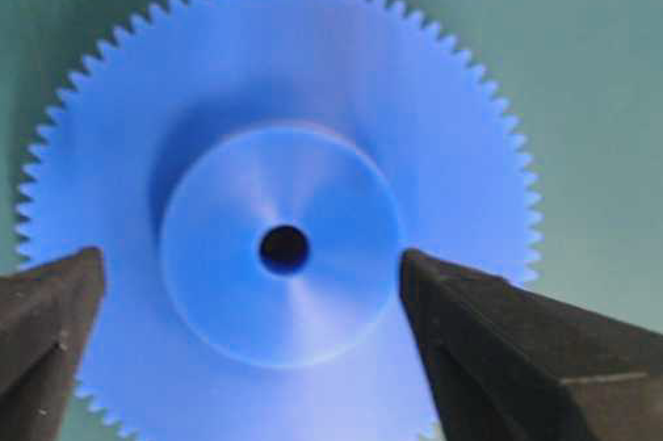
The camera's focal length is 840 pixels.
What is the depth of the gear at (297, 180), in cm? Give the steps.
Physical size ≈ 12.0 cm
Opposite edges: (132, 436), (406, 14)
Size in pixels = sqrt((406 - 132)^2 + (436 - 14)^2) = 503 px
Depth = focal length * physical size / size in pixels = 840 * 12.0 / 503 = 20.0 cm
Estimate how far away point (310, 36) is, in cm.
19.2
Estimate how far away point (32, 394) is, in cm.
13.6
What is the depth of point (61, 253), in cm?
19.3
